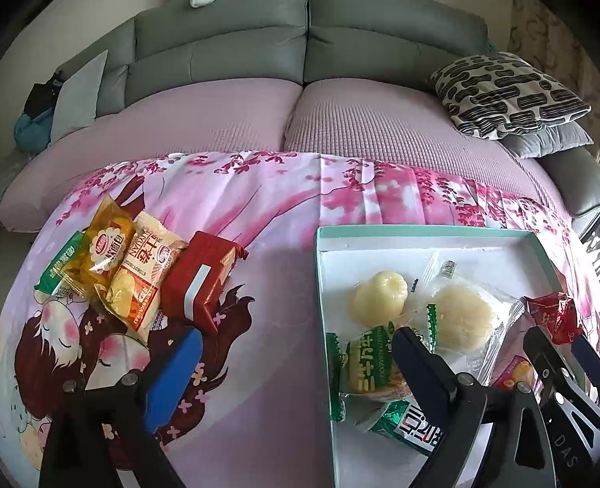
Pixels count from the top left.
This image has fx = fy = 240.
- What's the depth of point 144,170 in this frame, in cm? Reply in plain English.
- Point 144,170 is at a depth of 29.3 cm.
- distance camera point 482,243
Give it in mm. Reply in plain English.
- Measured from the camera, point 482,243 is 212 mm away.
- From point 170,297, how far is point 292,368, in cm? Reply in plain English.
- The actual distance between point 170,297 and point 292,368 is close to 10.8 cm.
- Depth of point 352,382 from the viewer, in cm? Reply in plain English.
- From the lens, point 352,382 is about 11.4 cm away.
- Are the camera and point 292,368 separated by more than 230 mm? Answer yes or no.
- No
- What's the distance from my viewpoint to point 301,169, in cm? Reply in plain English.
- Relative to the camera, point 301,169 sits at a depth of 28.9 cm.
